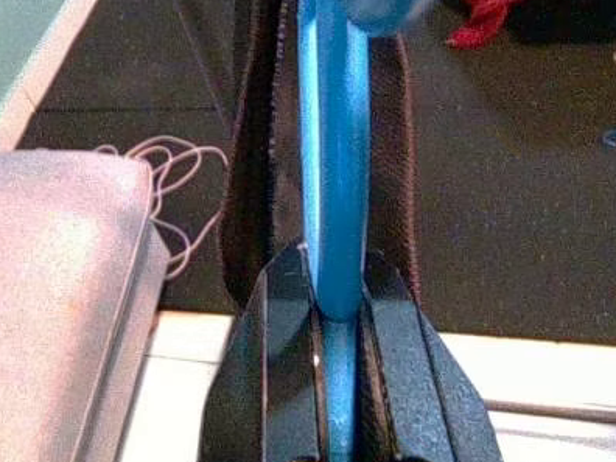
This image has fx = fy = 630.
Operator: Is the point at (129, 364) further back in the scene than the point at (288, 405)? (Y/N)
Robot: Y
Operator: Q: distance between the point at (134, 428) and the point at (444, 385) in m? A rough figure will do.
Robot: 0.95
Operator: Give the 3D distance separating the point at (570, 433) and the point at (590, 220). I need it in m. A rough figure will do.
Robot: 0.34
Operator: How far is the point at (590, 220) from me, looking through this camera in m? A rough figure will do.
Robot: 1.00
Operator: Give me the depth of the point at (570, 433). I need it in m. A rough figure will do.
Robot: 0.82
